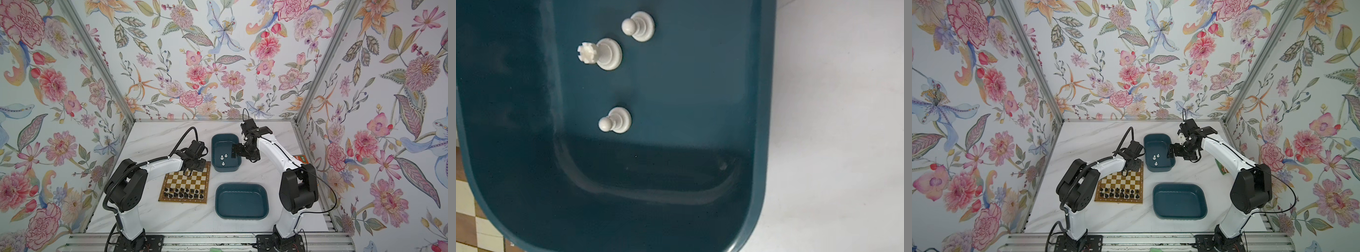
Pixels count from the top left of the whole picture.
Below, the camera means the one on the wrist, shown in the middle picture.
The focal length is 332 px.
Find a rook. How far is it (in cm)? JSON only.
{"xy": [601, 52], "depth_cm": 20.5}
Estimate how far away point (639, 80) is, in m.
0.212
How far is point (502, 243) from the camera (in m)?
0.256
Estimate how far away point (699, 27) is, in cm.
19.5
